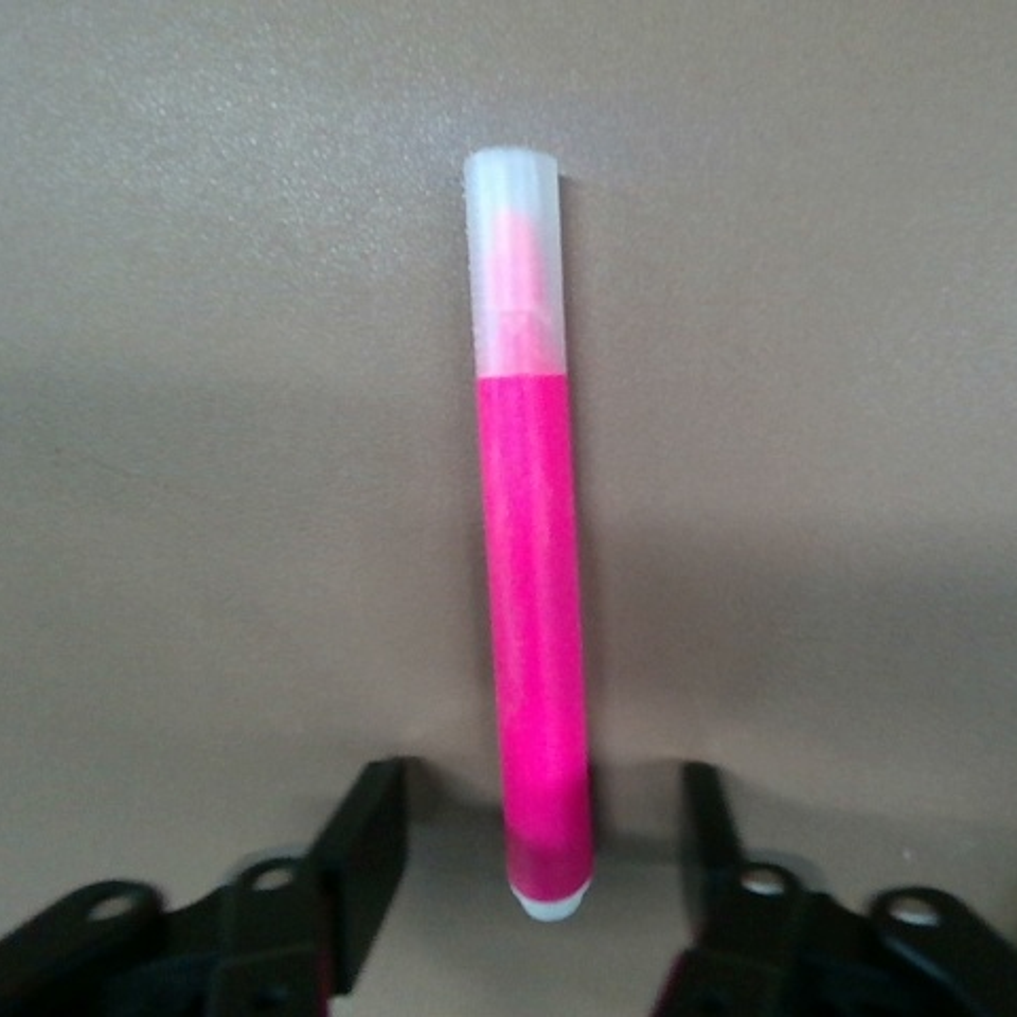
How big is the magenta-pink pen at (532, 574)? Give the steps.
Real span ≈ 13.2 cm
Endpoints: (510, 148), (551, 918)
Apparent span = √((551 - 510)² + (918 - 148)²) = 771 px
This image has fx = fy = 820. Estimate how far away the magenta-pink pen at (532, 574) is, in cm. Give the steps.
Depth = focal length · real span / apparent span = 820 · 13.2 / 771 = 14.0 cm
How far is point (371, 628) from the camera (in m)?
0.154
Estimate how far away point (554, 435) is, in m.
0.139
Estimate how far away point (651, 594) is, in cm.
15.1
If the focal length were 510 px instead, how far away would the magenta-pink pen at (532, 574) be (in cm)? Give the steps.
Depth = focal length · real span / apparent span = 510 · 13.2 / 771 = 8.7 cm
